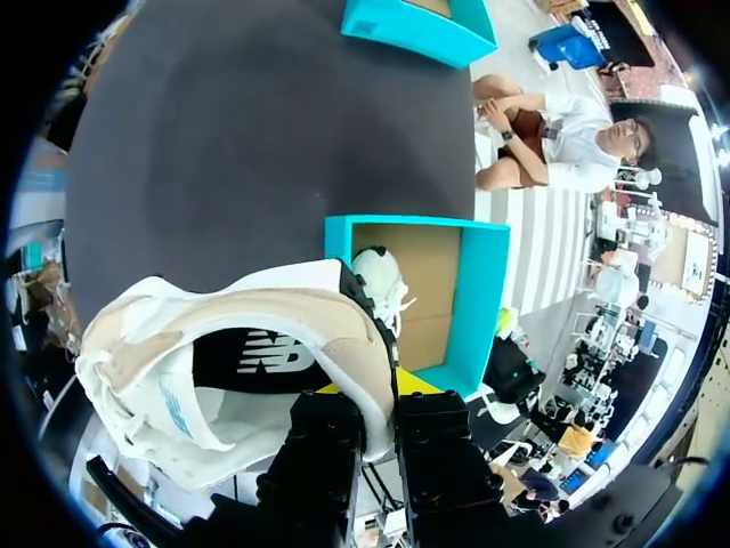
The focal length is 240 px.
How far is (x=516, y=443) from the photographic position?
1.41 meters

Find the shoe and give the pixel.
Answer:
(228,365)

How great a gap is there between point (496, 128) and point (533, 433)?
5610 millimetres

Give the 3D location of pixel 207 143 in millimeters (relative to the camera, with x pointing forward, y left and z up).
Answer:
(271, 288, 228)

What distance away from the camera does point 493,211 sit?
61.29 inches

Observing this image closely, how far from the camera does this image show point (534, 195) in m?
1.73

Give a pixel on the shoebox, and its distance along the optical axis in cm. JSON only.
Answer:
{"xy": [473, 297], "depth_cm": 48.4}

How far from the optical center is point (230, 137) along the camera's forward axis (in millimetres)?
287

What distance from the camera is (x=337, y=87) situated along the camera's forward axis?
328 millimetres

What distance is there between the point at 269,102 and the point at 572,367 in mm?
5341

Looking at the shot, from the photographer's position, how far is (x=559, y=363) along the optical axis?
10.391 feet

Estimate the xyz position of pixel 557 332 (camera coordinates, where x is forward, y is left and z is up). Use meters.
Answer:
(2.672, -2.487, -0.732)

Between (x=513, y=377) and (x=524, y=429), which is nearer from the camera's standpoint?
(x=513, y=377)

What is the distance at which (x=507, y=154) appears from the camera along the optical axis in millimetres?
895

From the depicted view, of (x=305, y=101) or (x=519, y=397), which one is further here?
(x=519, y=397)

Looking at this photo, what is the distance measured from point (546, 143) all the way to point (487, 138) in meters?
0.64

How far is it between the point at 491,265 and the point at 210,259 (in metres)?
0.51

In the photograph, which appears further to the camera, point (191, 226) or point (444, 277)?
point (444, 277)

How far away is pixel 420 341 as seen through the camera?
1.766 ft
